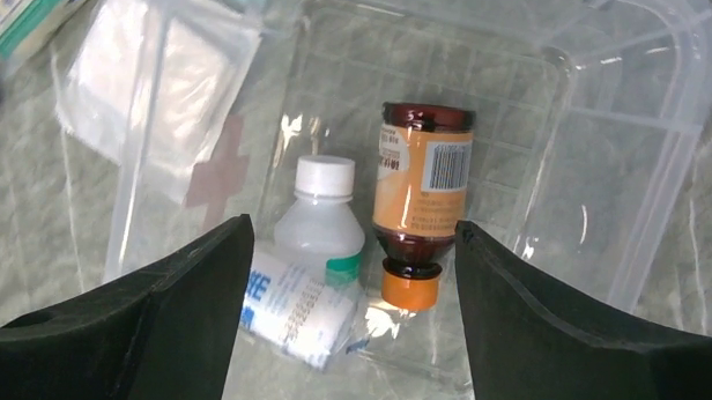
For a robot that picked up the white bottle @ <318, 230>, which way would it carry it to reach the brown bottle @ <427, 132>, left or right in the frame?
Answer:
Right.
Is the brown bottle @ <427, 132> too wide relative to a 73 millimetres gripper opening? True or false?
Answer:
False.
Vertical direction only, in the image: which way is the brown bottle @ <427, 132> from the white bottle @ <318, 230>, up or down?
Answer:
Up.
